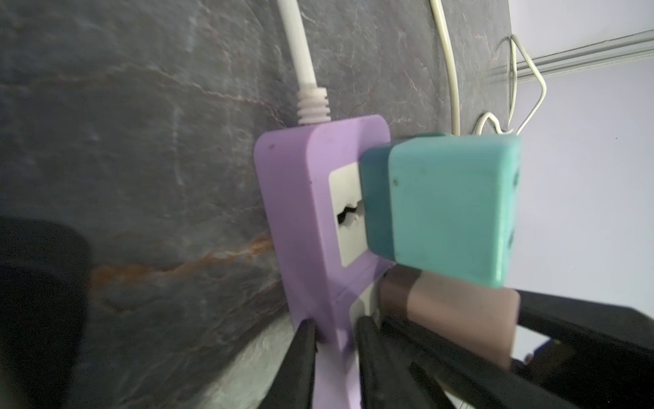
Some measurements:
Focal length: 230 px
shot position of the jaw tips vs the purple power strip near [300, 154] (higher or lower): lower
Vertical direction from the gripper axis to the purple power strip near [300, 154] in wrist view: up
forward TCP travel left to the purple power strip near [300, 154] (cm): 0.5
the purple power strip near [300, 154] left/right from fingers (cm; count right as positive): -0.8
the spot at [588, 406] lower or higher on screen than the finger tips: lower
